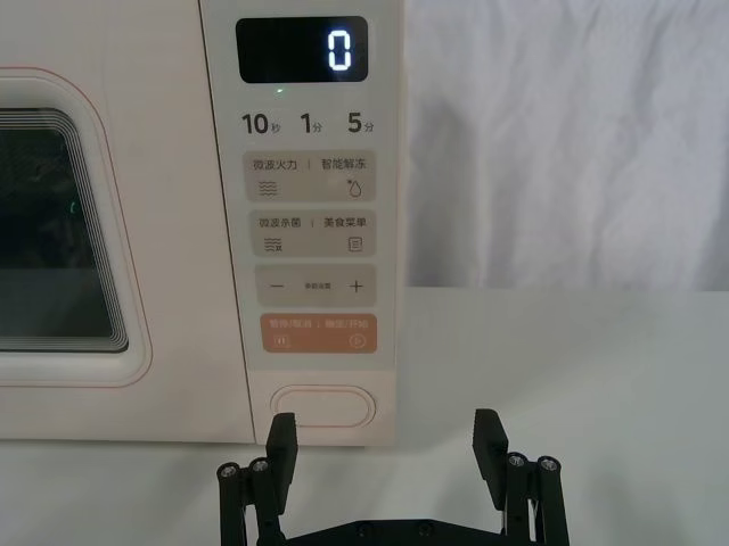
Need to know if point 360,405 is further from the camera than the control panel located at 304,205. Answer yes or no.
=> yes
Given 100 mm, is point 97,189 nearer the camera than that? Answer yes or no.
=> no
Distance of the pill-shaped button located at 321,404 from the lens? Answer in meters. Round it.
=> 0.25
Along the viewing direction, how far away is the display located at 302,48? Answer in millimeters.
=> 179
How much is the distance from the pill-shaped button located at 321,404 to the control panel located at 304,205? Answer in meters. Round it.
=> 0.11
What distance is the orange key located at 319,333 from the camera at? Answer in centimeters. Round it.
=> 23
